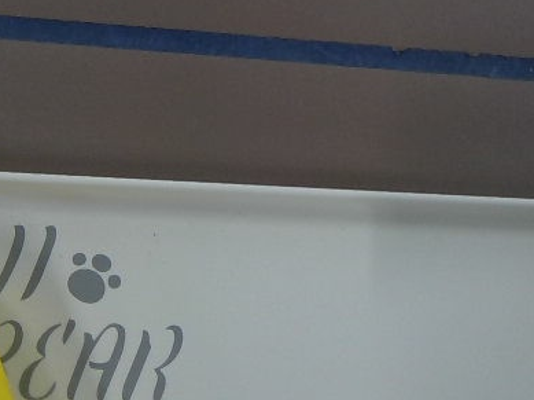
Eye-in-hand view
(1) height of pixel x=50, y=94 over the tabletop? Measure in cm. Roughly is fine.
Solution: 0 cm.
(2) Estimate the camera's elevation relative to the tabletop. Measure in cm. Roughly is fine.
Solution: 26 cm.
